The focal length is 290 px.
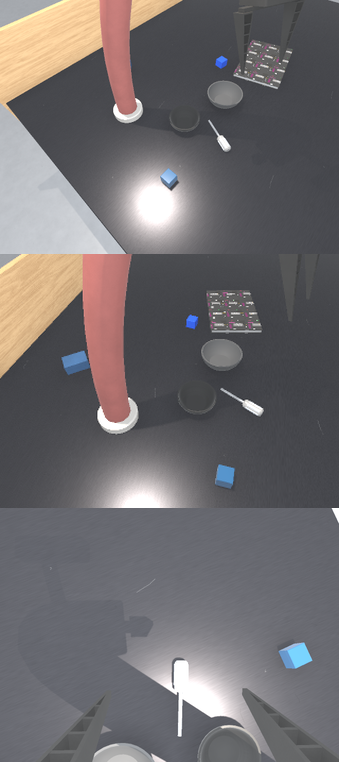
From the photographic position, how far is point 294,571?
0.463 m

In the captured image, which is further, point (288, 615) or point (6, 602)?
point (288, 615)

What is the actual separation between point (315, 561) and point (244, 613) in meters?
0.150

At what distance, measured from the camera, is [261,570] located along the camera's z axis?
457 millimetres

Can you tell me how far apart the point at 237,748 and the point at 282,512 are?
38.2 cm

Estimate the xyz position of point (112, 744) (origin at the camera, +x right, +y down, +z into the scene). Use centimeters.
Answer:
(-7.4, 14.2, 37.2)

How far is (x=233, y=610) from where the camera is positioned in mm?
446

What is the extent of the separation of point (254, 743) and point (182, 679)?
5.25 inches

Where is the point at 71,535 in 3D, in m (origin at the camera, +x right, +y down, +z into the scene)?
(-0.147, -0.149, 0.432)

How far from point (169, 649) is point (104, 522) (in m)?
0.218

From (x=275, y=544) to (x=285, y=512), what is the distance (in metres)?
0.059

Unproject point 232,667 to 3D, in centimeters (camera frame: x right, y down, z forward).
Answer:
(9.6, 4.9, 43.8)

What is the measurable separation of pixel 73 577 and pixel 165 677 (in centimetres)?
20.3

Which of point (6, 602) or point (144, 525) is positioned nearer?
point (6, 602)

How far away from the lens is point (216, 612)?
0.443 m

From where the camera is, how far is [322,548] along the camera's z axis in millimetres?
472

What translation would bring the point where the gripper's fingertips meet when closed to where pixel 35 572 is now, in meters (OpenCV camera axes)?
(-0.201, -0.128, 0.244)

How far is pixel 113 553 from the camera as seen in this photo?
0.436 meters

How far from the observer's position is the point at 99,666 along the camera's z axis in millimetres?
418

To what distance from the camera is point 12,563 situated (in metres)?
0.419

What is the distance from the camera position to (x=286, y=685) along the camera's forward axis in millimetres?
444

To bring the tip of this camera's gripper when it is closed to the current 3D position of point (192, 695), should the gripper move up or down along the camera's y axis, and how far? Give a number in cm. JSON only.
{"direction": "down", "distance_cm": 5.4}

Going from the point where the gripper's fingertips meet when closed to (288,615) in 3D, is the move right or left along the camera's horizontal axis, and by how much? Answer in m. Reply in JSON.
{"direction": "right", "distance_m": 0.184}

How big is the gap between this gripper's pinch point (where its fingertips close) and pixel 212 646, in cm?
26.7
